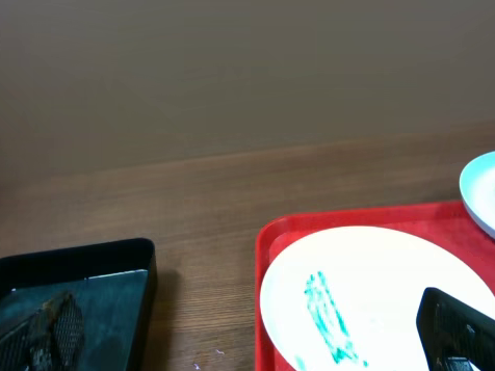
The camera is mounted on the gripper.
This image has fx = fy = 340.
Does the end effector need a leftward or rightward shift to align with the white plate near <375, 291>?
Right.
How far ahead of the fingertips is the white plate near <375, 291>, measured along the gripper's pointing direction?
16.1 centimetres.
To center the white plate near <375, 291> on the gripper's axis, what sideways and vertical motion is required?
Right: 11.2 centimetres, then down: 14.5 centimetres.
